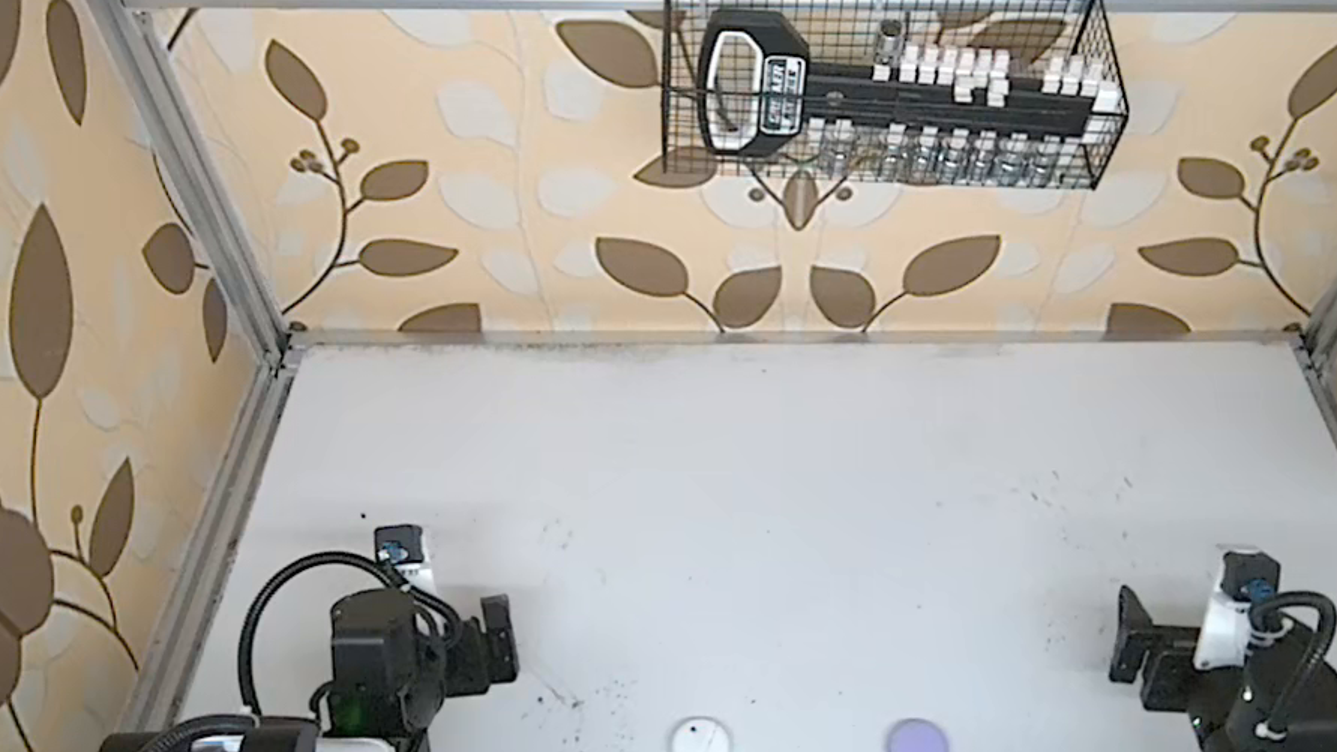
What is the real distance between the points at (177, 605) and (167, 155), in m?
0.433
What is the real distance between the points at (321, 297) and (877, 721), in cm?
76.3
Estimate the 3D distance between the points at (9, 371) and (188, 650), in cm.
30.2
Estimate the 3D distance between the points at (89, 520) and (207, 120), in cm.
39.7
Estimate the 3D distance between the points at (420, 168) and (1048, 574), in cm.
72.6
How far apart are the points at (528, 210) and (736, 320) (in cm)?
26.0
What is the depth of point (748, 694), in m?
0.956
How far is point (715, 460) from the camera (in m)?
1.232
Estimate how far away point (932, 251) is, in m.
1.173
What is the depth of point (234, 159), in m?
1.094
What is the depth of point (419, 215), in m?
1.137
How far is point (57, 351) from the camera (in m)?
0.905
